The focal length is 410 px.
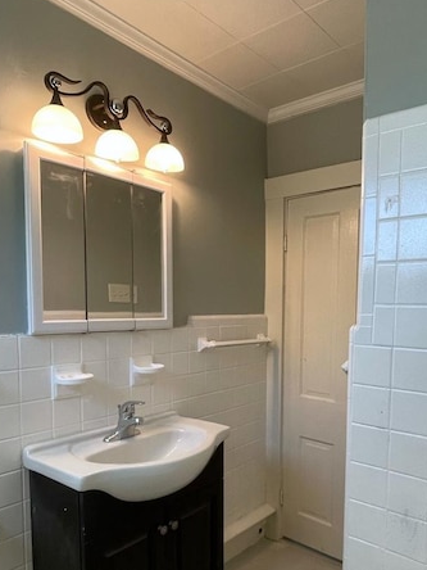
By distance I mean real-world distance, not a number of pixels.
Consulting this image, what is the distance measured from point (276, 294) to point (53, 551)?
1640mm

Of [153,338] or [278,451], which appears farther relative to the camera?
[278,451]

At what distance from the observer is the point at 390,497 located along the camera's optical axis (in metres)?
0.97

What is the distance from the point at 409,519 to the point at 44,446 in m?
1.18

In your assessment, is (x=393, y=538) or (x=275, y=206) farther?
(x=275, y=206)

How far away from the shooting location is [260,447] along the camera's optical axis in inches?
90.7

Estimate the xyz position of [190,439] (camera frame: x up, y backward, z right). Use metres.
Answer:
(-0.64, -1.63, -0.09)

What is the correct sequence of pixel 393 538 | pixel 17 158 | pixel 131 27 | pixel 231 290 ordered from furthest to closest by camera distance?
pixel 231 290 > pixel 131 27 > pixel 17 158 > pixel 393 538

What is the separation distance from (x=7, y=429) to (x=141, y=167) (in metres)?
1.13

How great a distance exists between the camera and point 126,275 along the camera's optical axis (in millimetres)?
1745

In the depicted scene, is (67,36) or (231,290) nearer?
(67,36)

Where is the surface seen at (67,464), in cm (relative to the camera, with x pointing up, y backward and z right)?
(-57, -126, -45)

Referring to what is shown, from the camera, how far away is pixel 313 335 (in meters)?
2.24

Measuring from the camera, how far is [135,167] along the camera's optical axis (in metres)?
1.83

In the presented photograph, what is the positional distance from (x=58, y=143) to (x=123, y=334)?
0.71 metres

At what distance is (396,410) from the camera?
99 cm

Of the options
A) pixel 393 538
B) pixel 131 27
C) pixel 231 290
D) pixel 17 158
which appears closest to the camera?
pixel 393 538

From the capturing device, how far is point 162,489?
1.29 metres

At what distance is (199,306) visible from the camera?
2.05 meters

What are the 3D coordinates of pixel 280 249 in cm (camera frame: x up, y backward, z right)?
(18, -240, 39)

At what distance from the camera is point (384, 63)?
1.12 m

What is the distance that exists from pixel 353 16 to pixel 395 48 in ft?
2.30

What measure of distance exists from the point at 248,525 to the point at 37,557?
1154mm
